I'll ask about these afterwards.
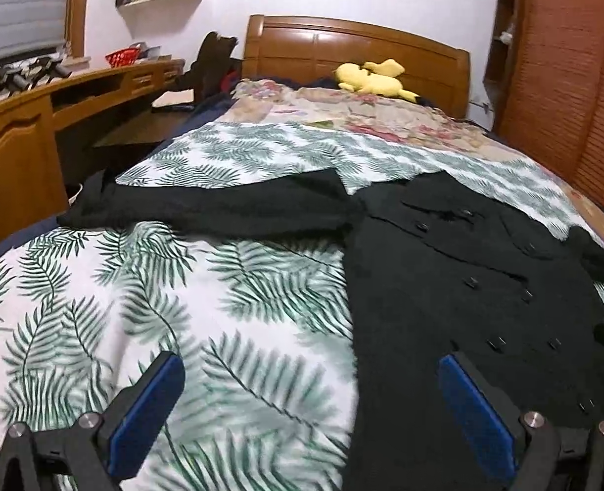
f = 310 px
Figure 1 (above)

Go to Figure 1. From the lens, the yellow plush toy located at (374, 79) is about 1.500 meters away.
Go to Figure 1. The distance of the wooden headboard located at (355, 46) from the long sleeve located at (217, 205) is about 1.691 meters.
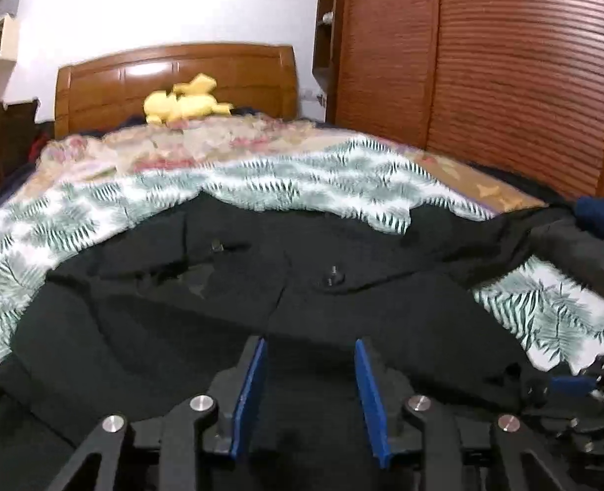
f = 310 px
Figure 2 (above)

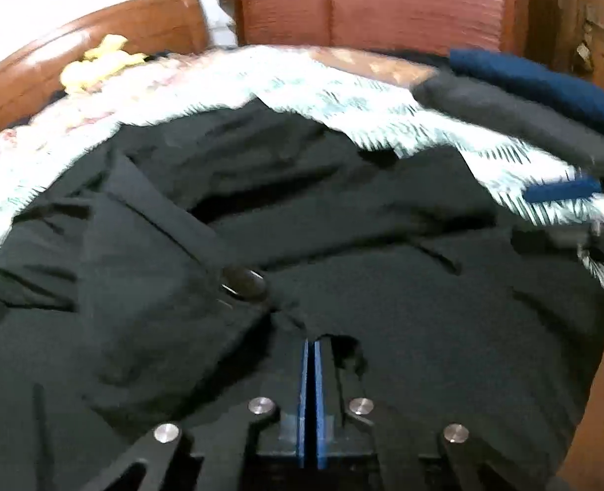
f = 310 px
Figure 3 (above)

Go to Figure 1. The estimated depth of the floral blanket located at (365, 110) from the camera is 1.360 meters.
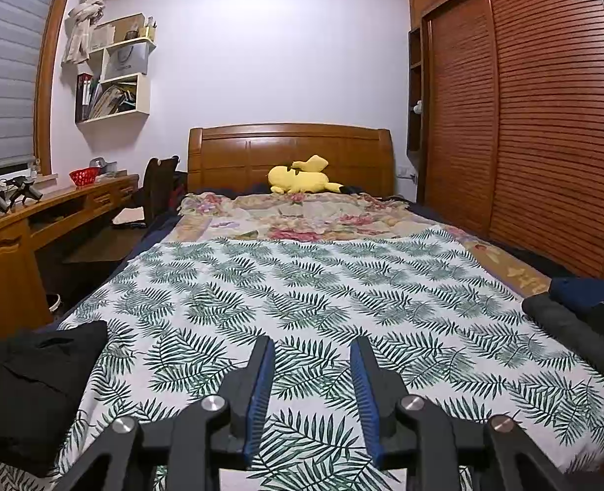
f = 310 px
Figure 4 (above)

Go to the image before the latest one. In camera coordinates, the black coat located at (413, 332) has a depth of 0.142 meters.
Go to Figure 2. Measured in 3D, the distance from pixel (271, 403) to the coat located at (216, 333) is 0.069 meters.
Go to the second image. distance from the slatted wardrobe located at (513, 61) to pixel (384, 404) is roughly 0.972 meters
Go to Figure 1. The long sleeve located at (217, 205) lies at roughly 0.404 meters from the camera.
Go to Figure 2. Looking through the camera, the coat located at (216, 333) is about 0.200 meters away.
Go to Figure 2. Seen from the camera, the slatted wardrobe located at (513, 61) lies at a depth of 0.595 meters.
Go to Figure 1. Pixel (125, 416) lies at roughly 0.069 meters from the camera.
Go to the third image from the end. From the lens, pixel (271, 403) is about 0.152 meters away.
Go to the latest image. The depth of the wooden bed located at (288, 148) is 2.024 meters.
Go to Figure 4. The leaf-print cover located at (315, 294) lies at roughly 0.743 meters from the camera.
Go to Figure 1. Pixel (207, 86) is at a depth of 1.151 meters.
